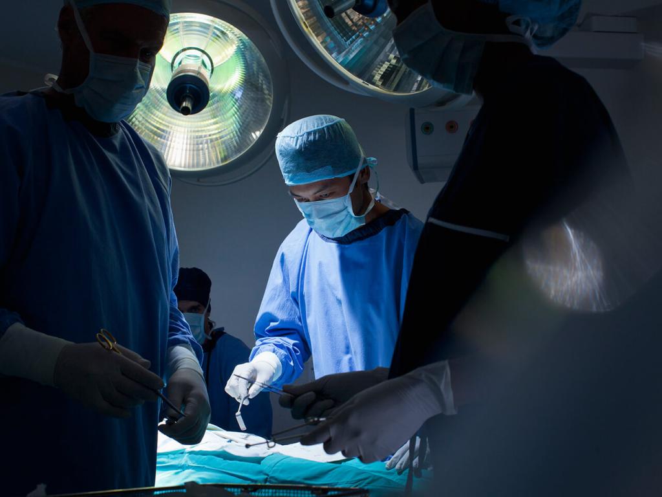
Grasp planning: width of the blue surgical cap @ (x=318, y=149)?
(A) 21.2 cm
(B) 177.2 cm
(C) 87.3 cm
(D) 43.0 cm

A

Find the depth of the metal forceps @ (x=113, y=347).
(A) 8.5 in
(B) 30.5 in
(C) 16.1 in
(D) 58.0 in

D

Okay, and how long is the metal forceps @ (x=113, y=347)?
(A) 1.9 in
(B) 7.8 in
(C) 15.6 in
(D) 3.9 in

B

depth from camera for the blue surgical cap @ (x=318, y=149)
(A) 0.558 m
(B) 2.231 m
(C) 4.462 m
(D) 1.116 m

B

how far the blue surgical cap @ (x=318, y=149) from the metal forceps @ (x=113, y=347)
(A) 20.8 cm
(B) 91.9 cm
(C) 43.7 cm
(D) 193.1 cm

B

